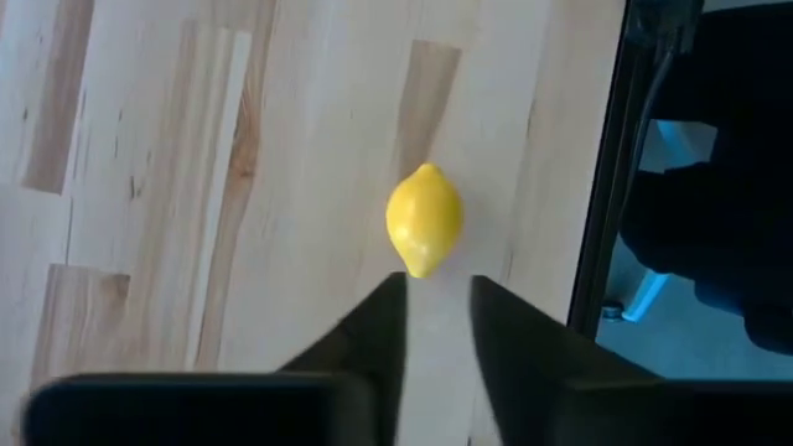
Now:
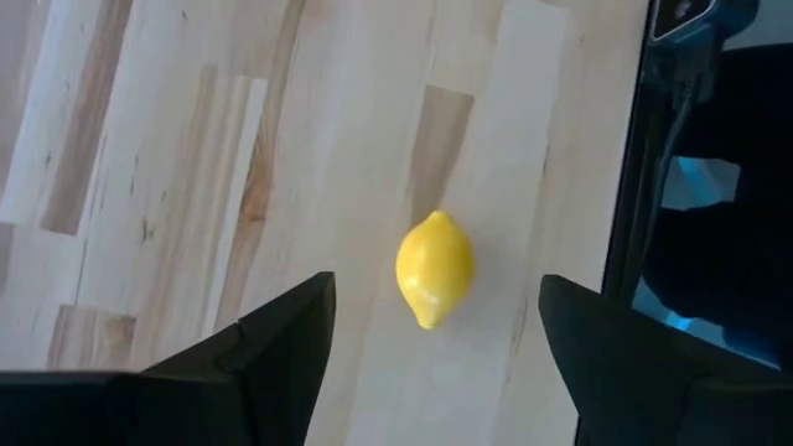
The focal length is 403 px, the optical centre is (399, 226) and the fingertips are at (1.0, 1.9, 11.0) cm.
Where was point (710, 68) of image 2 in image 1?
[691, 21]
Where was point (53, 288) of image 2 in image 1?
[42, 247]
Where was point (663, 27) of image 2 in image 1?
out of view
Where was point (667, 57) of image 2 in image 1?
[651, 11]
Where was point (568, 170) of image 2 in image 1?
[552, 124]
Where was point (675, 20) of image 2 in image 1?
out of view
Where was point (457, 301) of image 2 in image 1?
[447, 250]
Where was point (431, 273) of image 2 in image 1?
[420, 224]
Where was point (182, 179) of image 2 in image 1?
[168, 136]
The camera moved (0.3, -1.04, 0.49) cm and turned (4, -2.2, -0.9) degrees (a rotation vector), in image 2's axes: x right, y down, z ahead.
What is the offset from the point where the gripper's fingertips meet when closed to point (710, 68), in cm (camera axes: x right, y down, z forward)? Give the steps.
Match in image 1: (691, 21)
Lens distortion: small, but the shift is too small to rely on once the turn is undone
Depth by eye ≈ 22.0 cm
Right of the camera ≈ 17.2 cm
Down from the camera ≈ -8.8 cm
Offset = (right, down, depth) - fingertips = (17.2, -8.8, 22.0) - (1.0, 1.9, 11.0) = (16.2, -10.7, 11.0) cm
Would closing now pinch that exact spot? no
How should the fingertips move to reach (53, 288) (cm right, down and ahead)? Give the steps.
Match in image 1: (42, 247)
Lens distortion: small
Corrected for the turn = (42, 247) rotated by (-4, 2.2, 0.9) degrees = (66, 269)
Disparity in y = 269 - 288 = -19 px
Pixels from centre = 269 - 226 = 43 px
Depth = (focal length * move down - pixels from centre * move ahead) / disparity = (403 * (-1.04) - 43 * 0.49) / (-19) = (-419.12 - 21.07) / (-19) = -440.19 / (-19) = 23.2 cm
Right of the camera ≈ -20.2 cm
Down from the camera ≈ 3.6 cm
Offset = (right, down, depth) - fingertips = (-20.2, 3.6, 23.2) - (1.0, 1.9, 11.0) = (-21.2, 1.7, 12.2) cm
Would closing now pinch that exact spot? no
